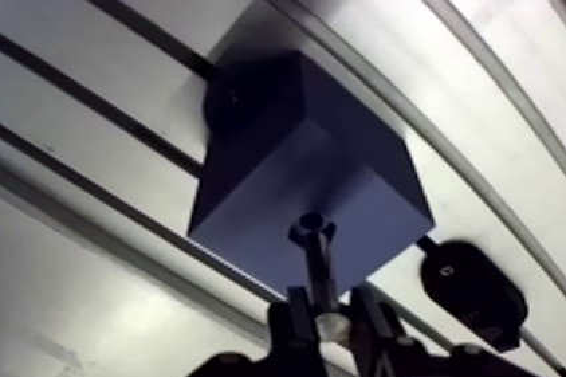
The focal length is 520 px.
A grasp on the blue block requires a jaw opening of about 11 cm.
